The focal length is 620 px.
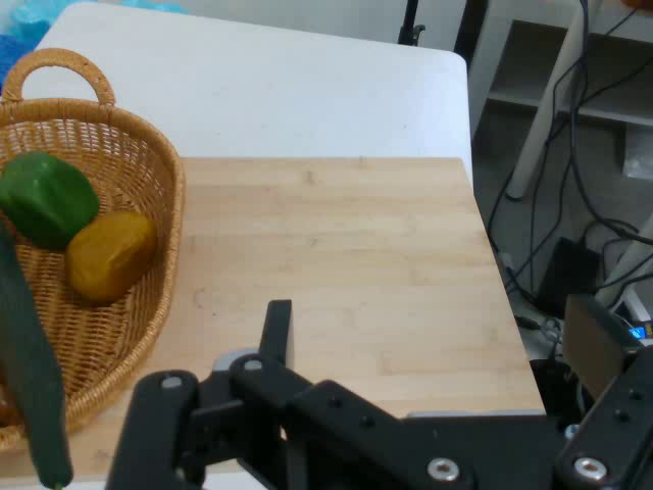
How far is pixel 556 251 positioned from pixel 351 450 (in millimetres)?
1470

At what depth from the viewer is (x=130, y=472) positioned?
3.98 inches

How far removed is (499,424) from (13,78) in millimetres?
639

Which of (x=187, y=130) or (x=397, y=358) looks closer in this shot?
(x=397, y=358)

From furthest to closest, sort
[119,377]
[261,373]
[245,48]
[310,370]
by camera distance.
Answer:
[245,48] → [310,370] → [119,377] → [261,373]

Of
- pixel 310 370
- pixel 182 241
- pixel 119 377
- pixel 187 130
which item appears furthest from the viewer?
pixel 187 130

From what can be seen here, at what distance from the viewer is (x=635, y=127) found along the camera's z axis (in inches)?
73.11

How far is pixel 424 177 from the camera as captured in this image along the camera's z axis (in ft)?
2.390

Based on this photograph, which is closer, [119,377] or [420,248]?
[119,377]

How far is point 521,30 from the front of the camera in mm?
1672

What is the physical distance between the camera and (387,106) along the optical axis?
0.834m

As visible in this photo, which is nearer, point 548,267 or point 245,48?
point 245,48

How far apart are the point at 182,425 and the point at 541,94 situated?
5.007 ft

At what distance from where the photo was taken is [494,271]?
2.105 feet

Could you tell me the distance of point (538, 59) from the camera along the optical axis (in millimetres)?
1589

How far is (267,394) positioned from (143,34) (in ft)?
2.858

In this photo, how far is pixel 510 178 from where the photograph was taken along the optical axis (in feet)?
5.091

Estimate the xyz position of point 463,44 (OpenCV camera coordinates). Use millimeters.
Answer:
(309, -455, 1411)

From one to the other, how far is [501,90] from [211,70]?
2.851 ft

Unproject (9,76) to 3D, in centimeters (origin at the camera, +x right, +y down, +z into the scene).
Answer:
(-31.5, -16.7, 61.8)

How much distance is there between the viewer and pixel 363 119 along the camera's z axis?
80.9 centimetres

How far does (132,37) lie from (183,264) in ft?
1.435

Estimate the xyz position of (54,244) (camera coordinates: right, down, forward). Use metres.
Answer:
(-0.258, 0.000, 0.589)
